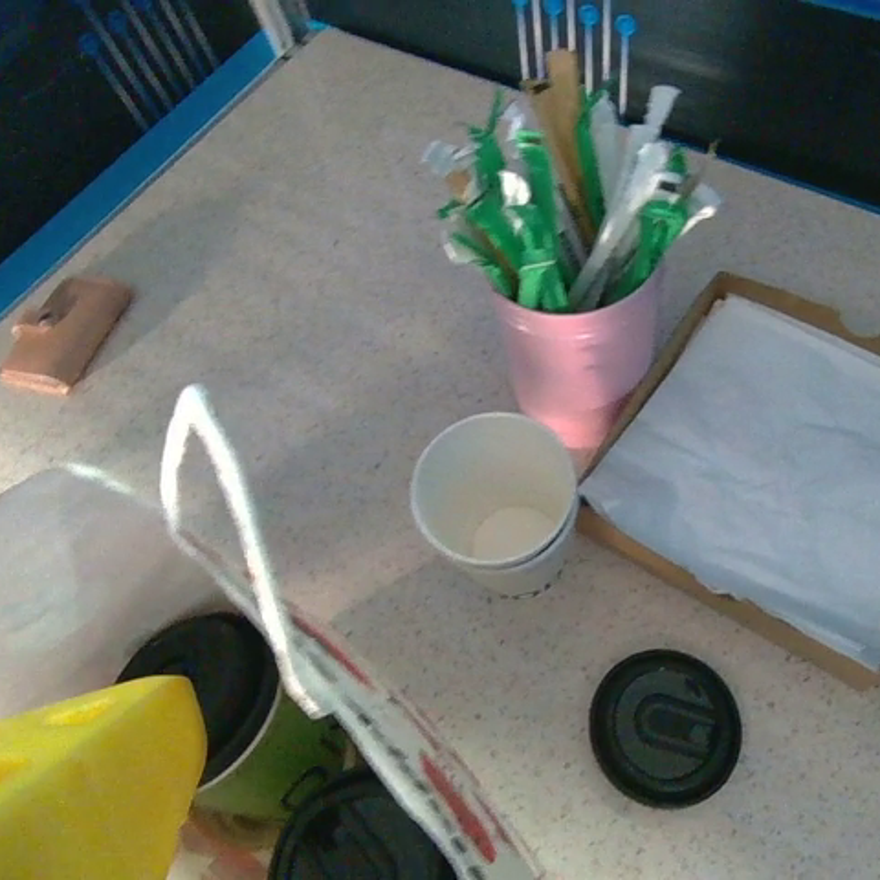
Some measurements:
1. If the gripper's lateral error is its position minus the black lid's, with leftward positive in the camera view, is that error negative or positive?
positive
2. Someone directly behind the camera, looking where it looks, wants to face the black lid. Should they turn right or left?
right
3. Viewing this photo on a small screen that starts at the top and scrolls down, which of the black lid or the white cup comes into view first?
the white cup
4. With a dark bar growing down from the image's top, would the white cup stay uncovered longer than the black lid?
no
